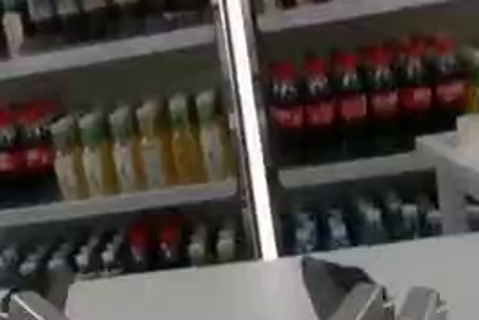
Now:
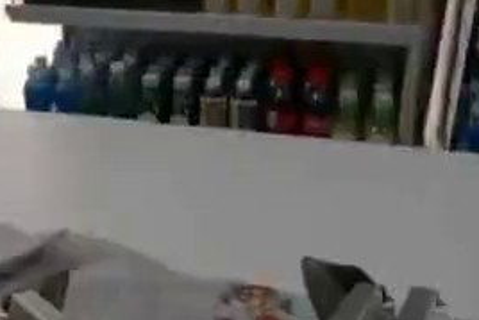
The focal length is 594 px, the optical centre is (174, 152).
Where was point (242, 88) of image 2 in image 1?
[107, 259]
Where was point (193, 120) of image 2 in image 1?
hidden
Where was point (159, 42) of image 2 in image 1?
[34, 234]
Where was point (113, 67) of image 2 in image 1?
out of view
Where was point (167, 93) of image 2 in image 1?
[45, 277]
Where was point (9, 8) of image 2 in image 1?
out of view
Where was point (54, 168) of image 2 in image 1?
out of view
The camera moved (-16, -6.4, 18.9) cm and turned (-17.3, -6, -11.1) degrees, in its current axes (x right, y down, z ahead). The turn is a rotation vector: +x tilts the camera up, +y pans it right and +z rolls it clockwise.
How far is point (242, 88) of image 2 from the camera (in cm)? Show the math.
Match in image 1: (107, 259)
Lens distortion: small
Without the rotation = (107, 259) rotated by (17.3, 6, 11.1) degrees = (168, 70)
Disparity in x = 168 - 242 = -74 px
Pixels from centre = 168 - 174 = -6 px
Depth = (focal length * move right - pixels from centre * move ahead) / disparity = (594 * (-16) - (-6) * 18.9) / (-74) = (-9504 - (-113.4)) / (-74) = -9390.6 / (-74) = 126.9 cm
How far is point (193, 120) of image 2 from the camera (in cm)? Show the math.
Match in image 1: hidden, so can't triangulate
Depth by eye: about 132.7 cm
